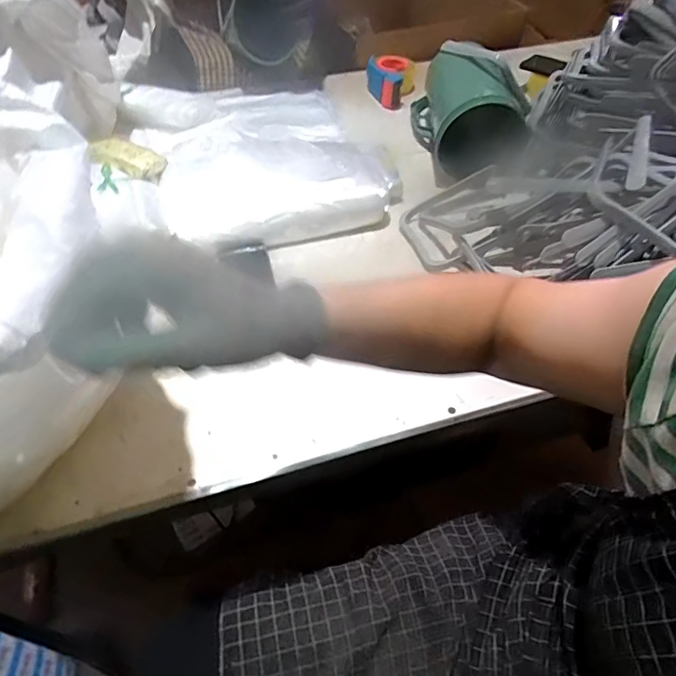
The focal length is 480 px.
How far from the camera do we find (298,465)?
1.853ft

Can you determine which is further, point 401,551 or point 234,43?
point 234,43

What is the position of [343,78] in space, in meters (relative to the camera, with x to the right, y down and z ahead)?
(0.013, -0.639, 1.187)

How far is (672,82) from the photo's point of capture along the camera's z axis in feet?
2.374

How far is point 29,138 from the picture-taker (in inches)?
15.22

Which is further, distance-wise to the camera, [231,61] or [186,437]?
[231,61]

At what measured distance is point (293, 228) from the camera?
0.783m

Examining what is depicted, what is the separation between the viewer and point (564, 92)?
0.826m

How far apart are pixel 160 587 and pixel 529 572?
0.808 meters

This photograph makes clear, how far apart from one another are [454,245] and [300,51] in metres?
0.703

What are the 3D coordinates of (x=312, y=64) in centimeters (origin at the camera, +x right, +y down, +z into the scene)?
(-6.4, -67.6, 119.5)

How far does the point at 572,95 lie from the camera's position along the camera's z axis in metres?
0.816

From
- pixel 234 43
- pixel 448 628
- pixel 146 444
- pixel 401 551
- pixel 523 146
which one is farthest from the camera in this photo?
pixel 234 43

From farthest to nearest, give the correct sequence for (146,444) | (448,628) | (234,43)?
(234,43), (146,444), (448,628)

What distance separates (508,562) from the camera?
0.455m

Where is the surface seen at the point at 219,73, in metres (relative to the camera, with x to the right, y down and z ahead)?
(-0.293, -0.653, 1.191)

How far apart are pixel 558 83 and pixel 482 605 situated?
0.836 m

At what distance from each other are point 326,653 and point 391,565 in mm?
105

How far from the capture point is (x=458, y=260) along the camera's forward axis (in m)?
0.748

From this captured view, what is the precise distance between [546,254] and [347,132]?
21.61 inches

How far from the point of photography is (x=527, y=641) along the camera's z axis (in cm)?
39.8

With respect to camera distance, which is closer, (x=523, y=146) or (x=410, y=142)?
(x=523, y=146)

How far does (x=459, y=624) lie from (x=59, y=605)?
805 millimetres
